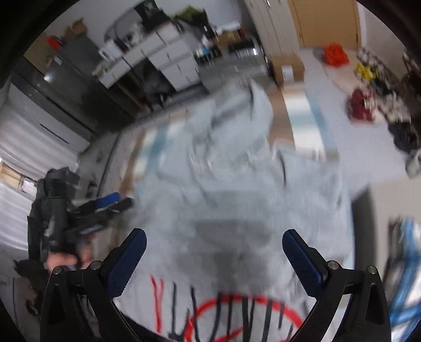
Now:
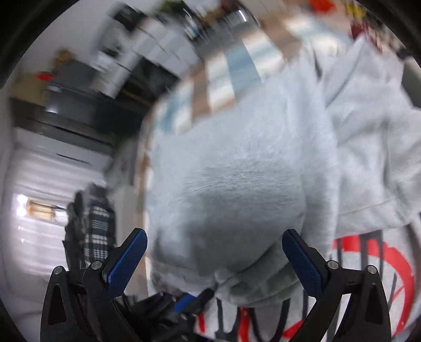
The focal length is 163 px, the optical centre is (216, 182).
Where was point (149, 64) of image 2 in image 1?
[150, 66]
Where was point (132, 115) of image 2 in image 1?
[120, 109]
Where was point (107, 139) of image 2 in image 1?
[90, 124]
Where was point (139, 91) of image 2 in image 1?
[133, 88]
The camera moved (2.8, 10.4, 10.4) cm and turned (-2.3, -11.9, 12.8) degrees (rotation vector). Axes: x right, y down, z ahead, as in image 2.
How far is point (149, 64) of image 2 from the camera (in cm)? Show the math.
In image 1: (150, 66)
Lens distortion: too large to triangulate
Estimated depth ≈ 127.0 cm
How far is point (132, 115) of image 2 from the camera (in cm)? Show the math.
In image 1: (120, 109)
Lens distortion: too large to triangulate
Estimated depth ≈ 158.3 cm
